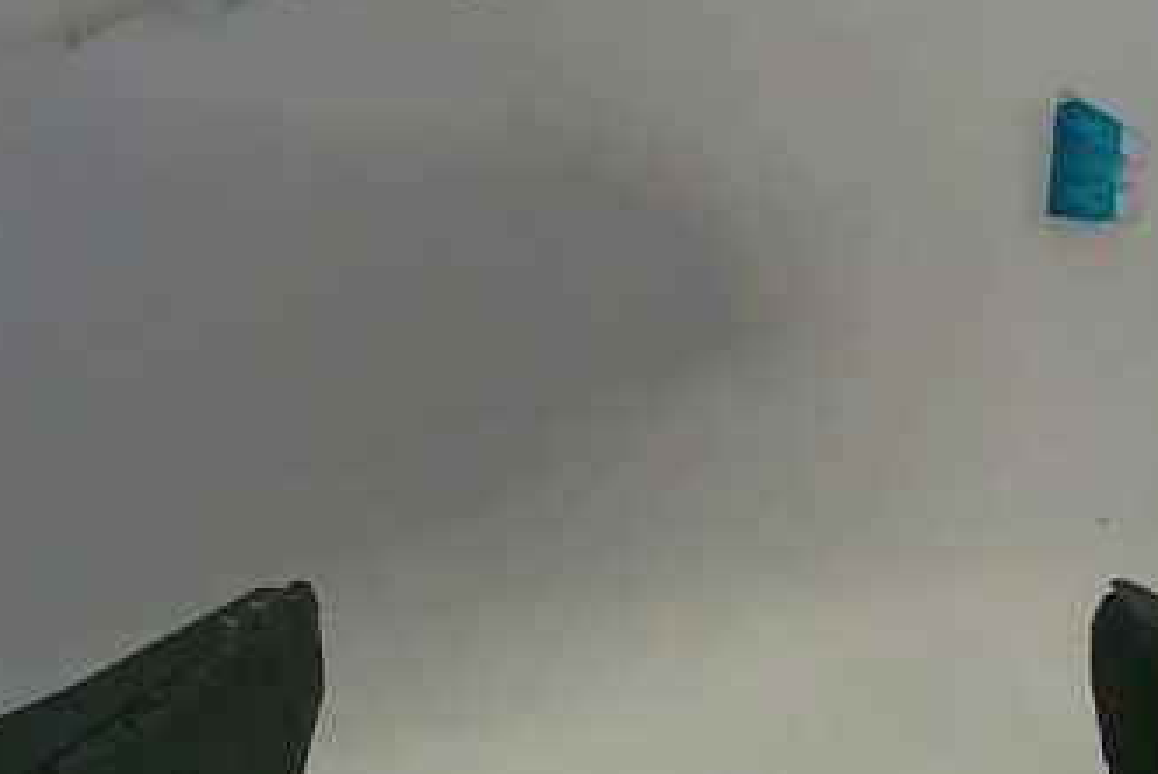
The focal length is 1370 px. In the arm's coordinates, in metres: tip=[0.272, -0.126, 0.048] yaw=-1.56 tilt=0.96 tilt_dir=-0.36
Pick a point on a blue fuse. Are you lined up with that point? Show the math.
Blue fuse: pixel (1096, 152)
Spot straight below the gripper: (517, 569)
Error right in the image ~ 0.099 m
Error up in the image ~ 0.064 m
Image right, in the arm's axes = (cos(yaw), sin(yaw)) = (cos(-1.56), sin(-1.56)) = (0.011, -1.000)
Image up, in the arm's axes = (-sin(yaw), cos(yaw)) = (1.000, 0.011)
Move = error right * image right + error up * image up = 0.099 * (0.011, -1.000) + 0.064 * (1.000, 0.011) = (0.065, -0.098) m
Goal = tip + move = (0.272, -0.126) + (0.065, -0.098) = (0.337, -0.224) m
Length of the move = sqrt(0.065**2 + (-0.098)**2) = 0.118 m
Lined up (within 0.02 m)? 0.118 >= 0.02, so no
